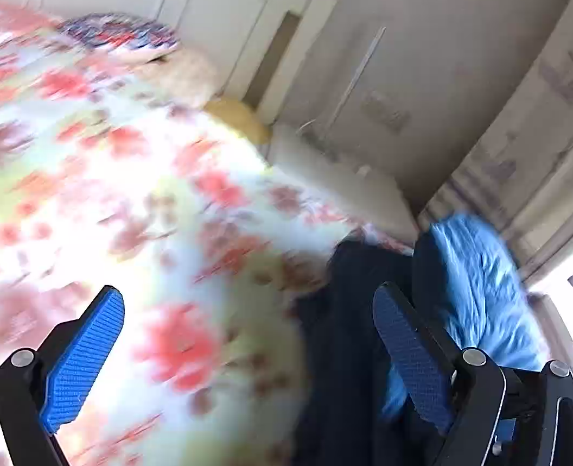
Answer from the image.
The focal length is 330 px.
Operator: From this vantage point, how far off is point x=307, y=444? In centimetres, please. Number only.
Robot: 21.9
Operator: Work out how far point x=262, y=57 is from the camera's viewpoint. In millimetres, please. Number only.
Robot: 1008
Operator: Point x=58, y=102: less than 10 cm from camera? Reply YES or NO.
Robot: NO
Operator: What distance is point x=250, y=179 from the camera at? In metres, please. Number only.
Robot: 0.470
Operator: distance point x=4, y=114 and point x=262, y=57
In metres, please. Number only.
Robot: 0.940
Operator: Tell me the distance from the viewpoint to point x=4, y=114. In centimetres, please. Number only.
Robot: 22.1
